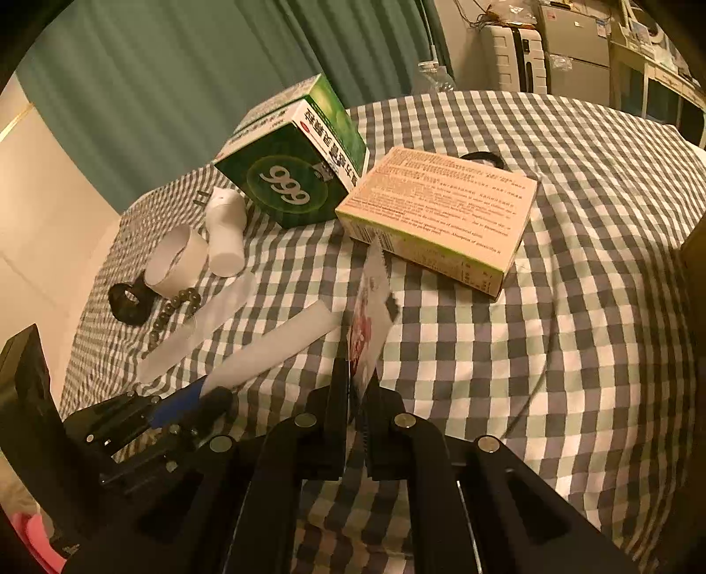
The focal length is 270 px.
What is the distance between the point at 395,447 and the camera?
0.069 meters

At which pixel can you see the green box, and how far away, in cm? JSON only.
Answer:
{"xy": [291, 177], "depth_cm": 16.5}

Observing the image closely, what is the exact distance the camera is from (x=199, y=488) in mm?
44

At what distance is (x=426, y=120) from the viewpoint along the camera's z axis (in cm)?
22.2

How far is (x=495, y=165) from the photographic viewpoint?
16.8 cm

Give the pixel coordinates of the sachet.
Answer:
(369,327)

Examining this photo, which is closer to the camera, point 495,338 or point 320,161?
point 495,338

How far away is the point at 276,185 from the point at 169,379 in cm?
18.4

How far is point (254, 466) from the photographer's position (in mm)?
62

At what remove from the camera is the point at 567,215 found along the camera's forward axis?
128mm

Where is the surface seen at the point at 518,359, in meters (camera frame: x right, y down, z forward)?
(0.077, 0.029, 0.108)

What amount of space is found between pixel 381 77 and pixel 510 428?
1.960 meters

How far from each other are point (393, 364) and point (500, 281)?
0.066 m

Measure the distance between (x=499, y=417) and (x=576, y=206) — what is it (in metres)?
0.144

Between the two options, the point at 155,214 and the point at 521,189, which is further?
the point at 155,214

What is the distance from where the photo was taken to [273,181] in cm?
16.9

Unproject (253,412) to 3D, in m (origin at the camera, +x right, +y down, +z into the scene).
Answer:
(-0.061, 0.071, 0.149)

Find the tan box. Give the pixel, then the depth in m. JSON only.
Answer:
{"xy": [441, 212], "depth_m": 0.130}

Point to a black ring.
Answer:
(484, 156)

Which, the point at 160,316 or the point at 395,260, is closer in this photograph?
the point at 395,260

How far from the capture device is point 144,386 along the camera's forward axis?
0.189m
